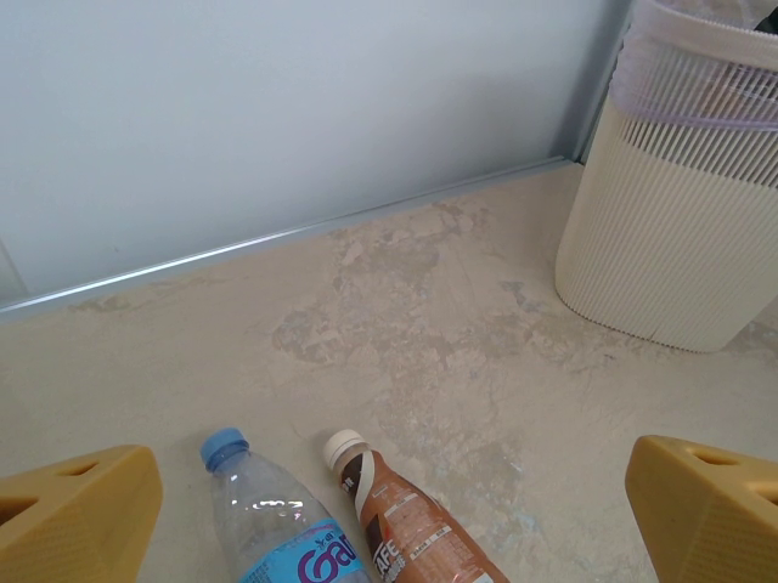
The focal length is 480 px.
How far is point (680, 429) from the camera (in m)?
0.43
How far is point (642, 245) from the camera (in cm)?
46.2
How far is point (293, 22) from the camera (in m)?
0.53
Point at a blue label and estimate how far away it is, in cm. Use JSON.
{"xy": [320, 555], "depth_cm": 27.5}
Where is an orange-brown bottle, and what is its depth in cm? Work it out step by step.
Position in the image: (417, 543)
Edge pixels: (372, 558), (432, 498)
Span in pixels = √((432 − 372)² + (558 − 498)²) = 85 px
Actual span ≈ 5.2 cm
Depth = focal length × actual span / span in pixels = 480 × 5.2 / 85 = 29.4 cm
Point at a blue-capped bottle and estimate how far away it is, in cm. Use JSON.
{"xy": [280, 537], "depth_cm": 28.5}
